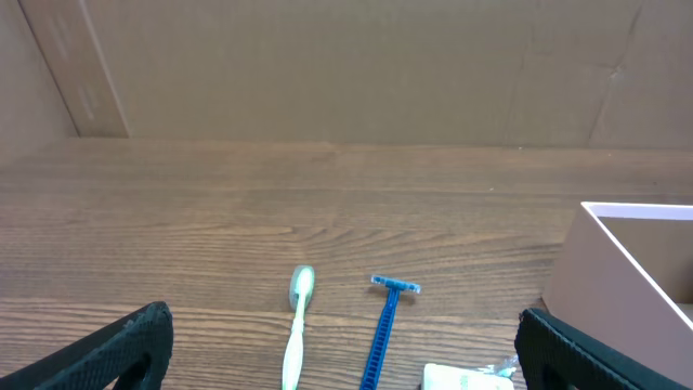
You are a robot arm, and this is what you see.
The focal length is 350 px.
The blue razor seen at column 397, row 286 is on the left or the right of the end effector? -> Right, I think.
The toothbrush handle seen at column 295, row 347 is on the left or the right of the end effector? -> Left, I think.
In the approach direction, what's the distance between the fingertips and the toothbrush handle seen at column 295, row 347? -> That'd be 0.112 metres.
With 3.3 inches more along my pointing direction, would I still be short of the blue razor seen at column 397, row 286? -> Yep.
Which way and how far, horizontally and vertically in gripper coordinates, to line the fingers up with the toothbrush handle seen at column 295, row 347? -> You'd move 0.038 metres to the left and 0.141 metres down.
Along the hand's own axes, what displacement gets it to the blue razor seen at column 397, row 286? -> In the end effector's own frame, reaching the blue razor seen at column 397, row 286 takes a move of 0.044 metres to the right, 0.135 metres down and 0.172 metres forward.
